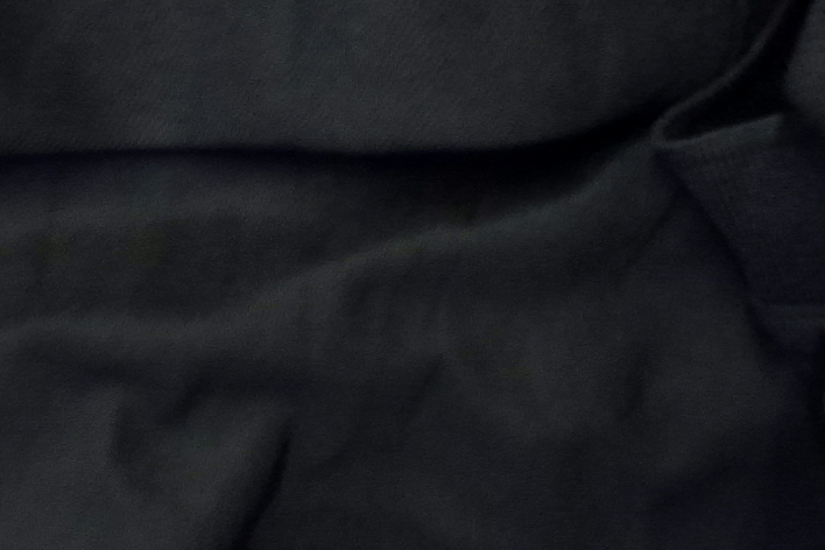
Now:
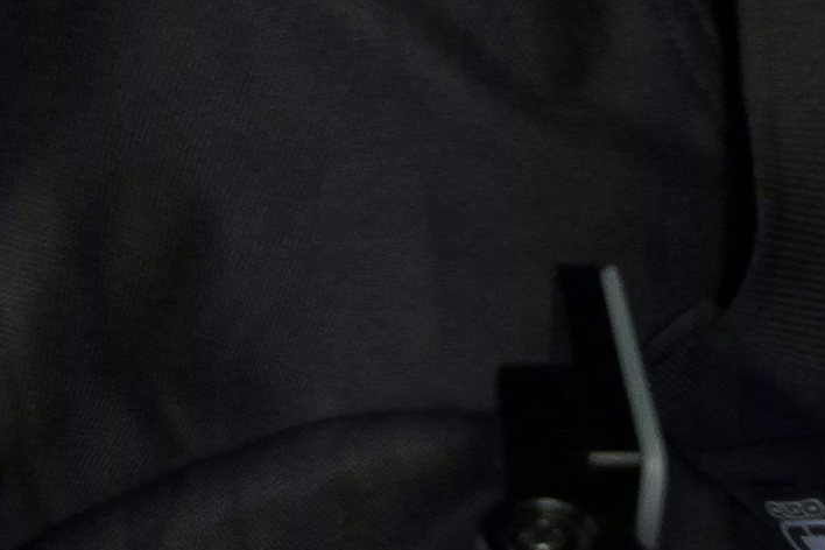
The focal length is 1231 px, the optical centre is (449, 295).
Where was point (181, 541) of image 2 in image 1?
out of view
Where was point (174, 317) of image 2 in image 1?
out of view
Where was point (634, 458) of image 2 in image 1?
on the gripper
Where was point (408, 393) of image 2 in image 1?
[250, 123]
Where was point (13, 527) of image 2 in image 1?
out of view
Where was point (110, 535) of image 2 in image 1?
out of view
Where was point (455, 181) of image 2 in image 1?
out of view
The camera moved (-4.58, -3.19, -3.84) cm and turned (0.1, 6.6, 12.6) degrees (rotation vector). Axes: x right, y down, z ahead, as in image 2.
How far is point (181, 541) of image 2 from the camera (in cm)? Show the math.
In image 1: out of view, so can't triangulate
Depth ~ 21.6 cm
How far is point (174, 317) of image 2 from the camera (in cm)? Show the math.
In image 1: out of view, so can't triangulate
Depth ~ 19.7 cm
